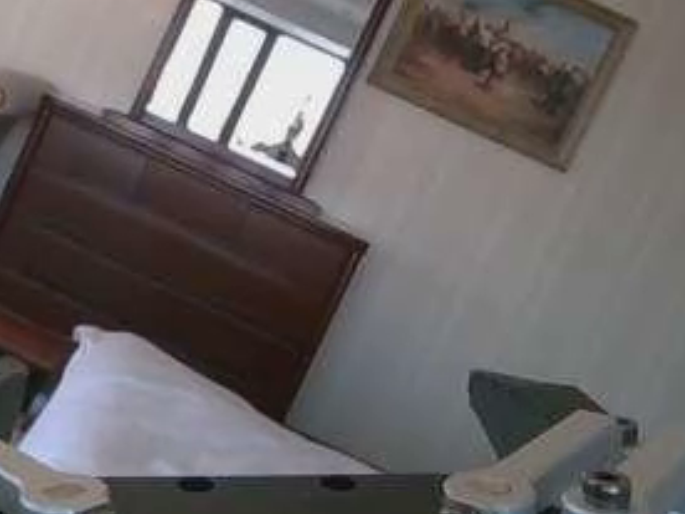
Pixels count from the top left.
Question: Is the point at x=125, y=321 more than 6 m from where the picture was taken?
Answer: no

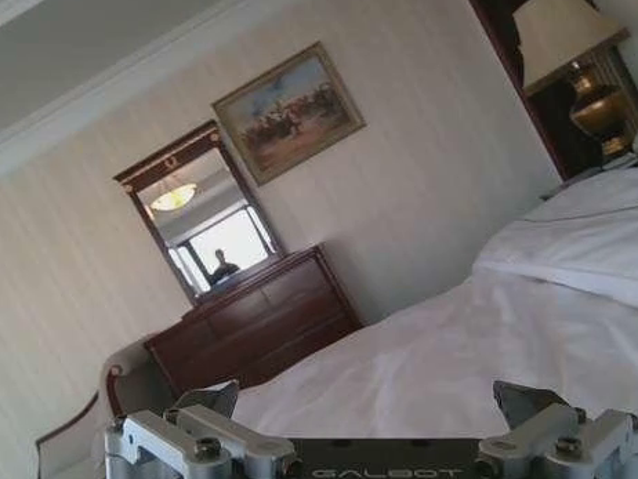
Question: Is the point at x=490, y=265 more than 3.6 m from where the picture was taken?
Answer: no

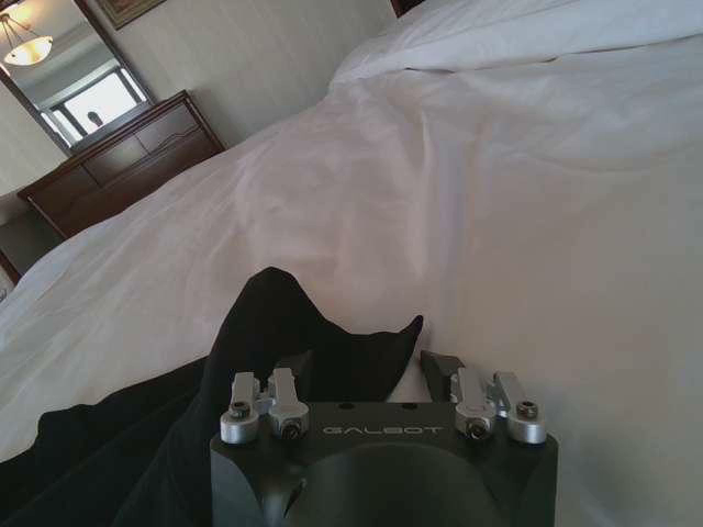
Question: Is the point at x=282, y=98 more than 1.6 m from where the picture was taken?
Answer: yes

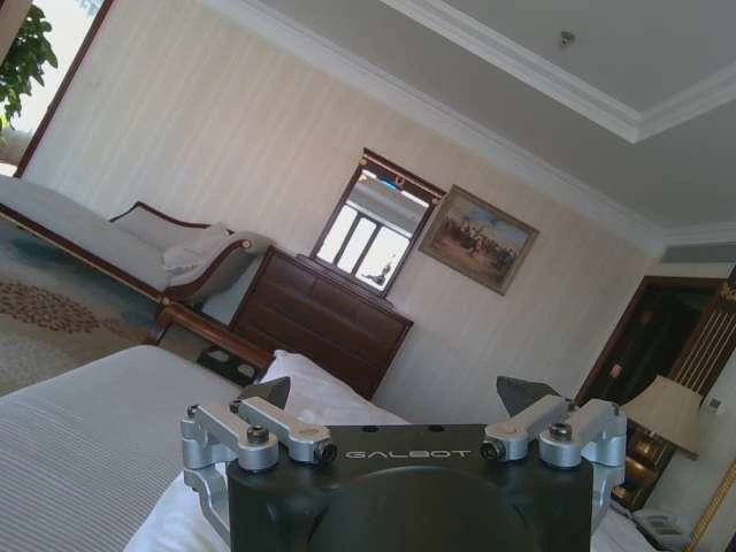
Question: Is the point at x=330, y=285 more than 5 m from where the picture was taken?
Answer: no

